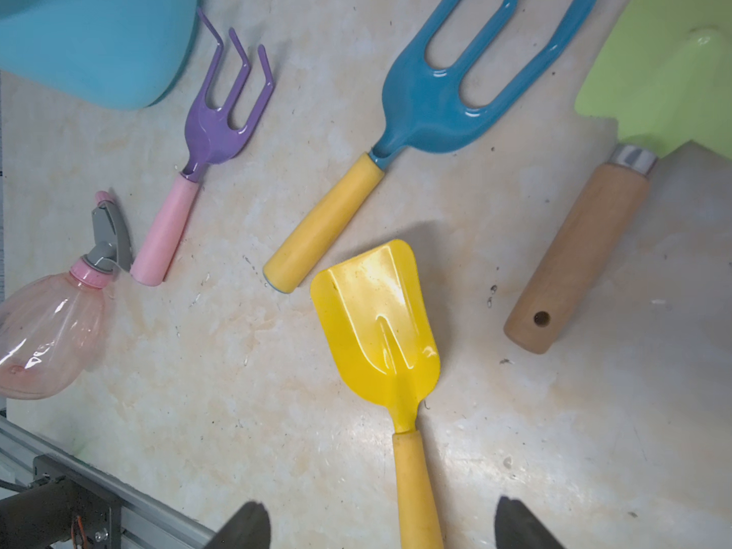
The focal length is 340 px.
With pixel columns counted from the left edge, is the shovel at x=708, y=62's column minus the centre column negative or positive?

positive

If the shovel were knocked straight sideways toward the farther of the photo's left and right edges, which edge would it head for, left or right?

left

